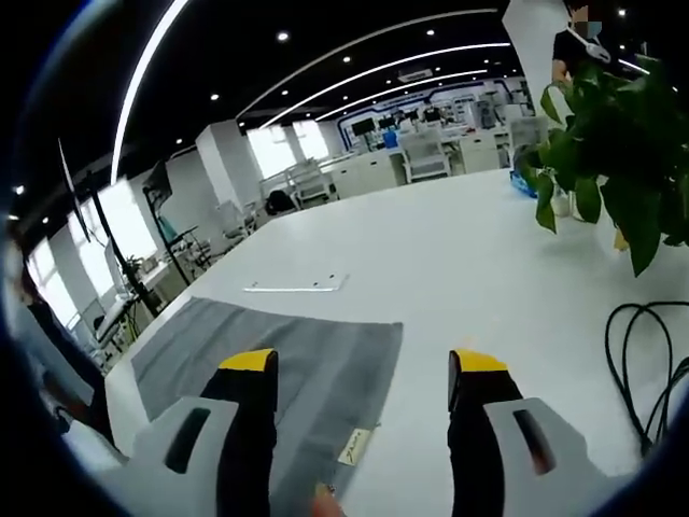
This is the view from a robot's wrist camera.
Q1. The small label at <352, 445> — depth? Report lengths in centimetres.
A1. The small label at <352, 445> sits about 15.3 cm away.

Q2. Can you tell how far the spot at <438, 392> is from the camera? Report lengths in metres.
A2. 0.178 m, roughly.

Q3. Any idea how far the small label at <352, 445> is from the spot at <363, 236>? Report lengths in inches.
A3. ~18.2 in

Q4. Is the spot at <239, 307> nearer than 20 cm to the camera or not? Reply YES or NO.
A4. NO

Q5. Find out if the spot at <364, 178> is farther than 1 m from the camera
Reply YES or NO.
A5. YES

